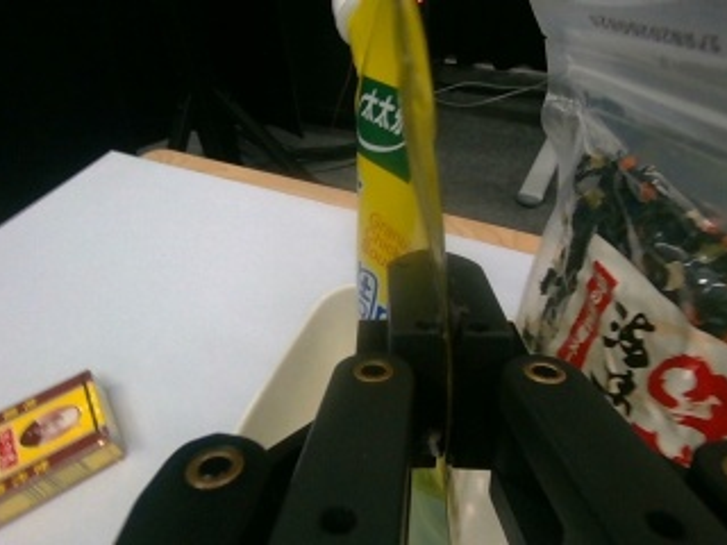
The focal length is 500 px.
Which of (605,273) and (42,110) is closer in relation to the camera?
(605,273)

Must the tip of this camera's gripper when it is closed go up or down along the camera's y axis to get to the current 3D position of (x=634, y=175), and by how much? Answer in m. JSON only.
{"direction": "up", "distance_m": 0.036}

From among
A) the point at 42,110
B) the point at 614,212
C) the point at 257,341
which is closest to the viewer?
the point at 614,212

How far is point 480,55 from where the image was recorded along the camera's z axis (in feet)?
6.54

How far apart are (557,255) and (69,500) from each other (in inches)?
11.63

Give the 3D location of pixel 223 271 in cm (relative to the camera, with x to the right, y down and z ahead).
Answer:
(-11.5, -0.1, 41.1)

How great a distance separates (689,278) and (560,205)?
0.225 feet

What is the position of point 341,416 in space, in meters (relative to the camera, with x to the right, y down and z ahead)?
(-0.003, 0.018, 0.063)

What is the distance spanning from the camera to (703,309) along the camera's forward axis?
0.400 feet

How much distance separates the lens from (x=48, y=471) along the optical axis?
277 mm

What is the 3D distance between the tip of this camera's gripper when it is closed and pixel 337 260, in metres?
0.30

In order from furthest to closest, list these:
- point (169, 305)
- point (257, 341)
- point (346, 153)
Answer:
point (346, 153), point (169, 305), point (257, 341)

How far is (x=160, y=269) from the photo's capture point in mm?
418

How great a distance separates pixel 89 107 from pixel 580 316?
4.388ft

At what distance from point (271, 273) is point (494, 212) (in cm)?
111.9

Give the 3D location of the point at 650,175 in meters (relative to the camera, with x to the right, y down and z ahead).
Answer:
(0.084, -0.028, 0.141)

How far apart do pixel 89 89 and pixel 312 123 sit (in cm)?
63.8

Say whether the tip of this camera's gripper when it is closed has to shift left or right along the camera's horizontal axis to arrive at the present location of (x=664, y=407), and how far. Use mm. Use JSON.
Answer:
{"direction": "right", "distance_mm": 71}

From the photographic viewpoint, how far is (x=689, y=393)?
0.13 m

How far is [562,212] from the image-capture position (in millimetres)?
184

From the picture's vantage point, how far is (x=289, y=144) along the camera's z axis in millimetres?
1617

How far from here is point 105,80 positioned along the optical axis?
123.0cm

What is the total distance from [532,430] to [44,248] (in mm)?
496

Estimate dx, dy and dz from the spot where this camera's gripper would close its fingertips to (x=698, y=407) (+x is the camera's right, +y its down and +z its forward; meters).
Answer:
(0.075, 0.029, 0.014)

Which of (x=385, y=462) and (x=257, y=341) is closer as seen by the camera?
(x=385, y=462)

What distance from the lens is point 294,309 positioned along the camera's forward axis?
1.226 feet

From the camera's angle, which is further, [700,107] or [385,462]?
[700,107]
